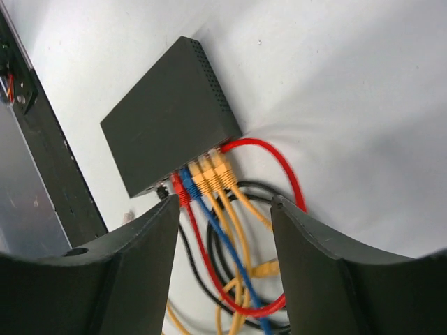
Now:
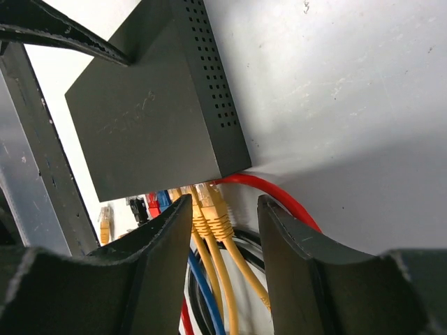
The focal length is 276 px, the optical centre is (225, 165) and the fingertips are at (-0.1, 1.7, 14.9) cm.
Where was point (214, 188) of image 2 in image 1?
[220, 152]
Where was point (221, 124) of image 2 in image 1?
[222, 110]
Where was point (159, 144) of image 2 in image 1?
[182, 132]
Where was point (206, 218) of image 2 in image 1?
[218, 174]
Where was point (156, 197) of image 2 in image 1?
[178, 175]
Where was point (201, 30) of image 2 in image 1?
[203, 61]
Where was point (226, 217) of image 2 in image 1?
[231, 171]
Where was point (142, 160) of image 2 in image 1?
[168, 147]
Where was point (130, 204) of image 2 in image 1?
[157, 190]
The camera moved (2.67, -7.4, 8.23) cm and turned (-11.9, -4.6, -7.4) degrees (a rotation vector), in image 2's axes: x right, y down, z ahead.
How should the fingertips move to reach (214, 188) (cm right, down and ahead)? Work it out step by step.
In image 1: (220, 152)
Lens distortion: small
Without the rotation = (220, 152) rotated by (11.9, 4.6, 7.4) degrees = (248, 94)
Parallax in y = 94 − 188 = -94 px
Pixels from centre = 94 − 165 = -71 px
Depth = (focal length × move down − pixels from centre × move ahead) ÷ parallax = (276 × (-7.4) − (-71) × 8.23) ÷ (-94) = (-2042.4 − (-584.33)) ÷ (-94) = -1458.07 ÷ (-94) = 15.5 cm
Right of the camera = (x − centre x) × depth ÷ focal length = (214 − 225) × 15.5 ÷ 276 = -0.6 cm
Down from the camera = (y − centre y) × depth ÷ focal length = (188 − 165) × 15.5 ÷ 276 = 1.3 cm
From the fingertips = (right, down, depth) − fingertips = (-0.6, 1.3, 15.5) − (-0.1, 1.7, 14.9) = (-0.5, -0.4, 0.6) cm
If I closed now, would that point be between the fingertips? maybe
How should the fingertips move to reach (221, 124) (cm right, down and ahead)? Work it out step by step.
In image 1: (222, 110)
Lens distortion: small
Without the rotation = (222, 110) rotated by (11.9, 4.6, 7.4) degrees = (256, 48)
Parallax in y = 48 − 124 = -76 px
Pixels from centre = 48 − 165 = -117 px
Depth = (focal length × move down − pixels from centre × move ahead) ÷ parallax = (276 × (-7.4) − (-117) × 8.23) ÷ (-76) = (-2042.4 − (-962.91)) ÷ (-76) = -1079.49 ÷ (-76) = 14.2 cm
Right of the camera = (x − centre x) × depth ÷ focal length = (221 − 225) × 14.2 ÷ 276 = -0.2 cm
Down from the camera = (y − centre y) × depth ÷ focal length = (124 − 165) × 14.2 ÷ 276 = -2.1 cm
From the fingertips = (right, down, depth) − fingertips = (-0.2, -2.1, 14.2) − (-0.1, 1.7, 14.9) = (-0.1, -3.8, -0.7) cm
If I closed now, would that point be between the fingertips? no
